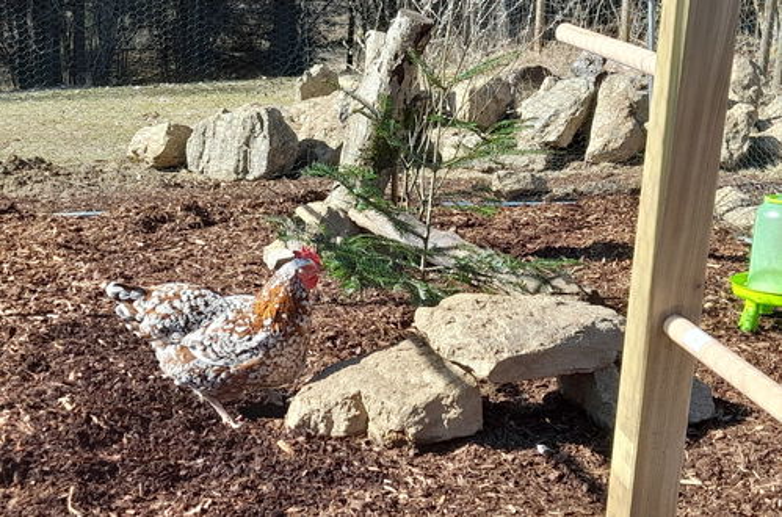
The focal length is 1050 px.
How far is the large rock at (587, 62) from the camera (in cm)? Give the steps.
Opposite edges: (571, 65), (604, 65)
Physical span ≈ 30.6 cm
Span in the image = 604 - 571 = 33 px
Depth = focal length * physical span / span in the image = 1050 * 30.6 / 33 = 973.6 cm
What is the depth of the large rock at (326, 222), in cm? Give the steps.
Opposite edges: (298, 206), (350, 235)
Physical span ≈ 31.9 cm
Span in the image = sqrt((350 - 298)^2 + (235 - 206)^2) = 60 px
Depth = focal length * physical span / span in the image = 1050 * 31.9 / 60 = 558.2 cm
